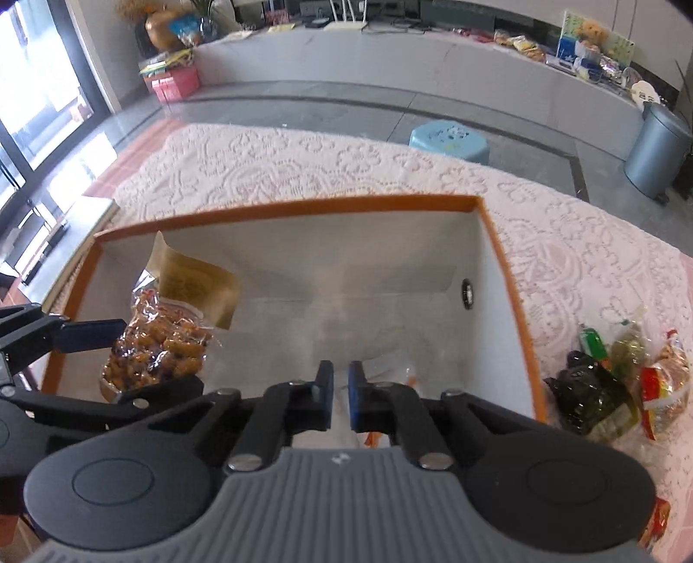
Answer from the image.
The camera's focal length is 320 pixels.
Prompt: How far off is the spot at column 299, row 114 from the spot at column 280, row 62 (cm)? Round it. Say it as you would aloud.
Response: forty-nine centimetres

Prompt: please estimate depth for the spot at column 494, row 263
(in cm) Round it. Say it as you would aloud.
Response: seventeen centimetres

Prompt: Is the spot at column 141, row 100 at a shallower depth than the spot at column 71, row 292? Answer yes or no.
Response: no

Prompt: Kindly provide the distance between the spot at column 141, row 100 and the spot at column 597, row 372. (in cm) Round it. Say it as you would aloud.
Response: two hundred ninety centimetres

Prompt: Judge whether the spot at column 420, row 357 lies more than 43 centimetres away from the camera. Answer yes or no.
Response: no

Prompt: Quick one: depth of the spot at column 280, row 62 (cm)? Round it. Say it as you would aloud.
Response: one hundred forty-one centimetres

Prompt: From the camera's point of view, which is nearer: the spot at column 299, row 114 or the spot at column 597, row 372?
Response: the spot at column 597, row 372

